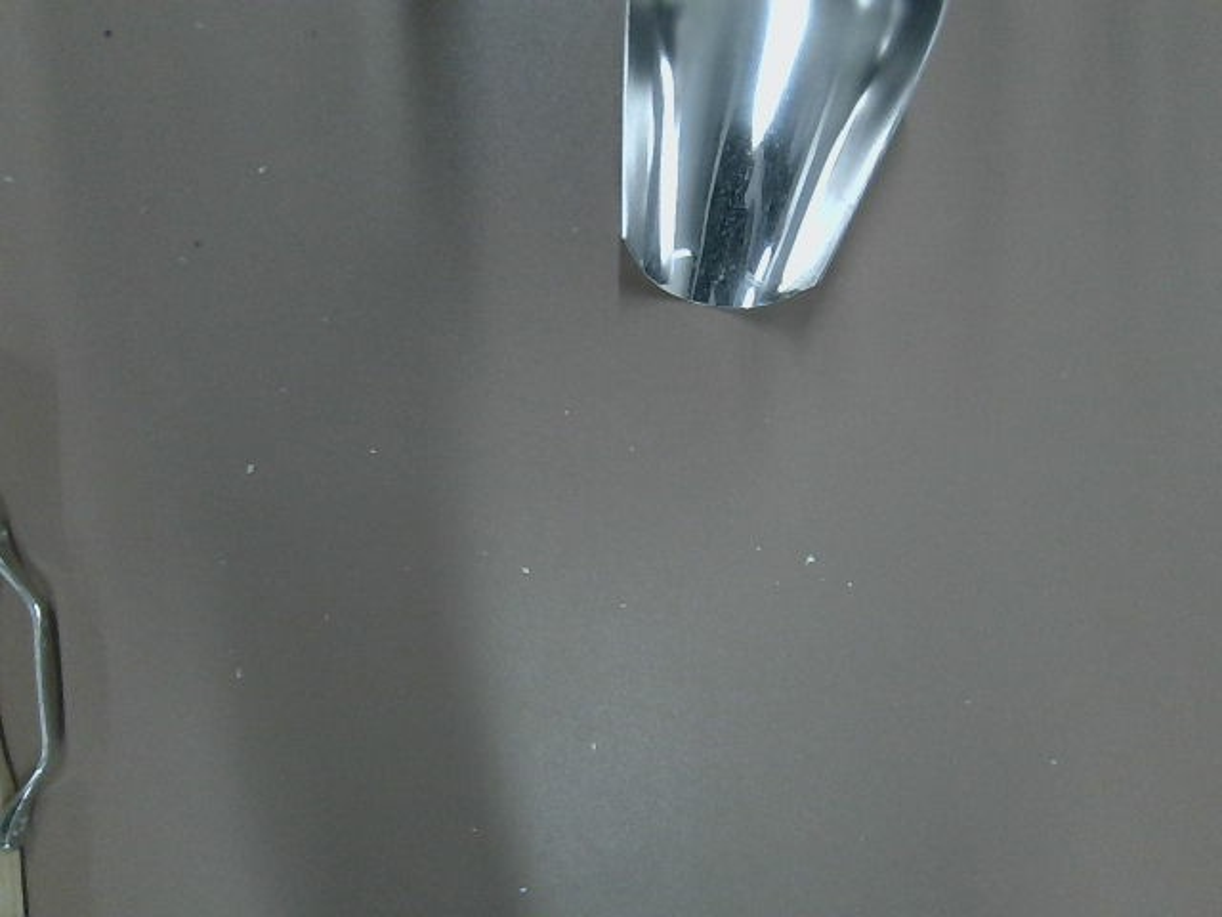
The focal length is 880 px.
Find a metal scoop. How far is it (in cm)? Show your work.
Location: (766, 106)
Endpoints: (623, 154), (881, 154)
Span in the image = 881 - 623 = 258 px
Real span ≈ 8.5 cm
Distance = focal length × real span / span in the image = 880 × 8.5 / 258 = 29.0 cm
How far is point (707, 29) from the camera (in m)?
0.283
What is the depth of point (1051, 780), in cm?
33.1
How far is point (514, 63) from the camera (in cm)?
30.4
